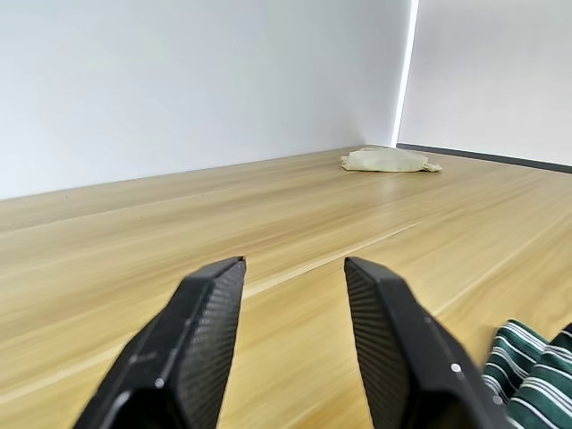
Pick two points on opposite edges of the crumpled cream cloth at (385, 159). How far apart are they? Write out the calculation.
Real span ≈ 20.2 cm
Opposite edges: (340, 159), (429, 159)
Span in pixels = 429 - 340 = 89 px
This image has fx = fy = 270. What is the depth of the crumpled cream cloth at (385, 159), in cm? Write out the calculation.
Depth = focal length * real span / span in pixels = 270 * 20.2 / 89 = 61.3 cm
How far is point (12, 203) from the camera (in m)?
0.476
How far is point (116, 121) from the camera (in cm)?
53.3
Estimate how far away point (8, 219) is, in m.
0.419
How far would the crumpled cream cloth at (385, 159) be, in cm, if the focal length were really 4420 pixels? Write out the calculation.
Depth = focal length * real span / span in pixels = 4420 * 20.2 / 89 = 1003.2 cm
